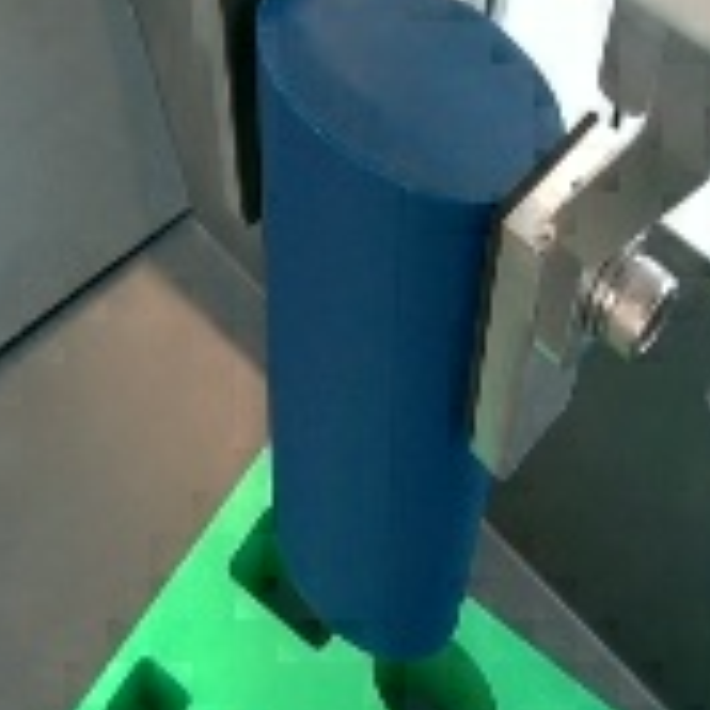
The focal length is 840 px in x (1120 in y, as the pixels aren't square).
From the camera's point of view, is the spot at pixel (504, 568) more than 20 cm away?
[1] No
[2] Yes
2

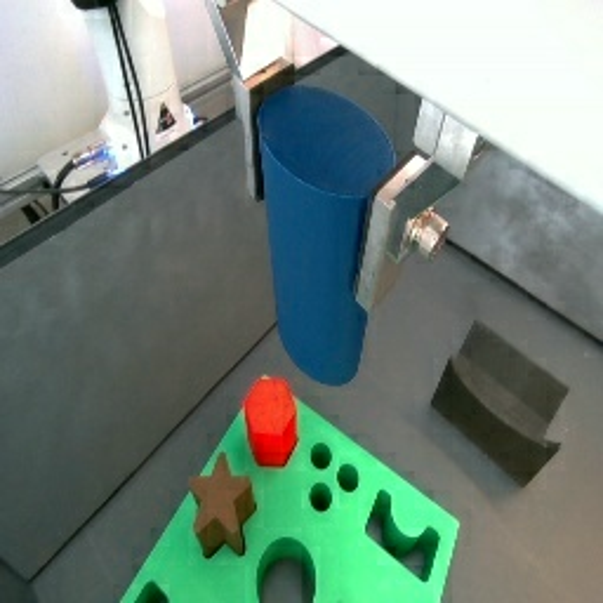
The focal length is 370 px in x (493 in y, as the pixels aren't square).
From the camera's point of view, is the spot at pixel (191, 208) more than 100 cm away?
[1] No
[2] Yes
1

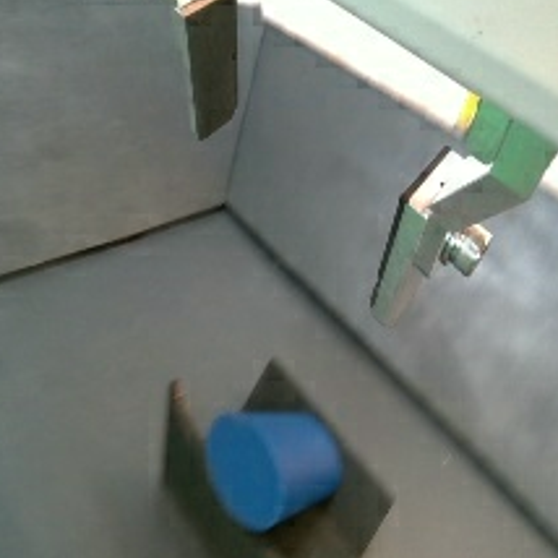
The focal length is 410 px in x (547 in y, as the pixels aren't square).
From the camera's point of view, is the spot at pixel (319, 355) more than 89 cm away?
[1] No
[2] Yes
1

